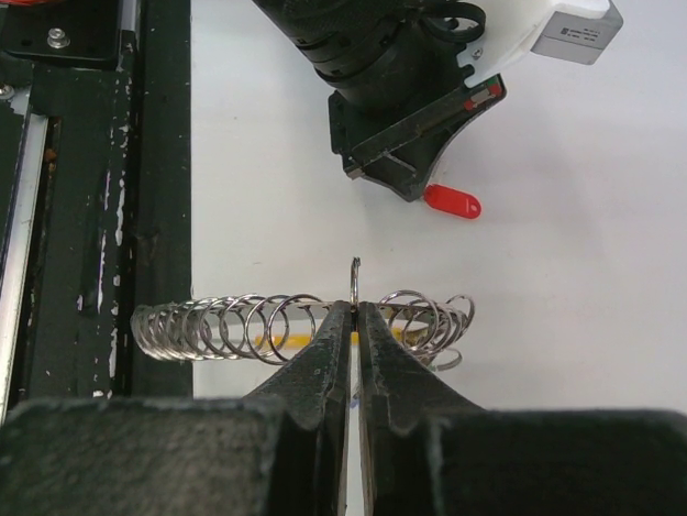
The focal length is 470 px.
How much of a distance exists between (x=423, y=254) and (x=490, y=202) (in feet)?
0.27

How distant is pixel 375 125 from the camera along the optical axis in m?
0.26

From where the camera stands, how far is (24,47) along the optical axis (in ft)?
1.07

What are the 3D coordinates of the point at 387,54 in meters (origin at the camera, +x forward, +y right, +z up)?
(0.229, 0.022, 0.099)

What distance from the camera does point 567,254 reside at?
0.37 metres

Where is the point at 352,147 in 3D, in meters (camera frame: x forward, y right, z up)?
(0.264, 0.005, 0.061)

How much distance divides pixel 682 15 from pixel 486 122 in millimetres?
404

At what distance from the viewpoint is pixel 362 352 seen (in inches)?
4.26

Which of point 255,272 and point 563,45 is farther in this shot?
point 255,272

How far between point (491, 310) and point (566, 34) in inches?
7.23

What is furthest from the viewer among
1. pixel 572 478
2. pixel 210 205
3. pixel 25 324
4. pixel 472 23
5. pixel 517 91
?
pixel 517 91

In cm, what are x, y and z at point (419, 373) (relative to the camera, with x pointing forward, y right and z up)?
(9.0, 1.5, -2.2)

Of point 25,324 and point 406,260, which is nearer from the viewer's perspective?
point 25,324

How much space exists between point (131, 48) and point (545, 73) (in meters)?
0.38

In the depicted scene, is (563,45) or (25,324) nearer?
(563,45)

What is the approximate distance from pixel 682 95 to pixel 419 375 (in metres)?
0.59

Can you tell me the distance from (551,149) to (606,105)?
10.8cm

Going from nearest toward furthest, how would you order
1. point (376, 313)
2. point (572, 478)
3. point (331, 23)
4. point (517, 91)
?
point (572, 478)
point (376, 313)
point (331, 23)
point (517, 91)

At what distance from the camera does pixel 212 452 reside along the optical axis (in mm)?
32

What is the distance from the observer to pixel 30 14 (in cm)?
33.9

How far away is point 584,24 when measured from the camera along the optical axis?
21.1cm

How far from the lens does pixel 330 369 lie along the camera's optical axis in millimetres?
93

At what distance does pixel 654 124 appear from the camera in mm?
475
